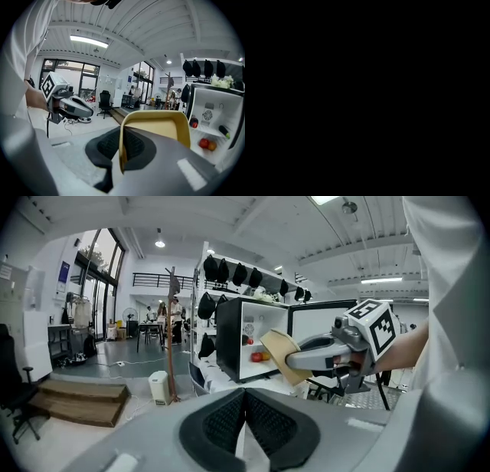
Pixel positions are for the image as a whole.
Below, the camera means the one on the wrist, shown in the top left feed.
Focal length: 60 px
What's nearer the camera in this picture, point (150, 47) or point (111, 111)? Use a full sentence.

Between point (150, 47) and point (111, 111), the lens is nearest to point (150, 47).

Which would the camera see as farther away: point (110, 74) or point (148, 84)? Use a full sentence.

Out of point (110, 74) and point (148, 84), the one further from the camera is point (148, 84).

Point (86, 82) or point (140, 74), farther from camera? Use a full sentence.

Of the pair point (86, 82) and point (140, 74), the one farther out is point (140, 74).

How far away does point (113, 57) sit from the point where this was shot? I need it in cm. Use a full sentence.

Point (113, 57) sits 265 cm from the camera.

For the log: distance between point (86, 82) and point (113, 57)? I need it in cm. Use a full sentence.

Going straight from point (86, 82) to point (113, 57) covers 205 cm.

